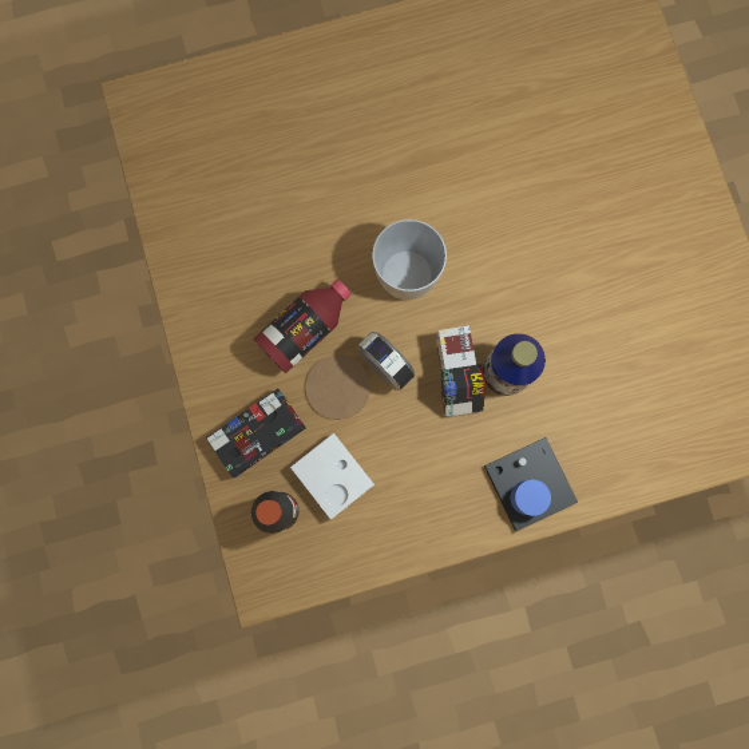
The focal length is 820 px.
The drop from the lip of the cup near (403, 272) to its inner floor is 96 mm.
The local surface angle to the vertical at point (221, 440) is 90°.
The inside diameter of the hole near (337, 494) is 30 mm.
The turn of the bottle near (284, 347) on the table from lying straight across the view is 44°.
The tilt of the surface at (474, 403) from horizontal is 65°.
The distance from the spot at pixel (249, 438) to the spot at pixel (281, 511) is 137 mm.
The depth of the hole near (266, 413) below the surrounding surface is 6 mm.
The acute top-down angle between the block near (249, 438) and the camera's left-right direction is 35°.
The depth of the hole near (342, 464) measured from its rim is 11 mm.
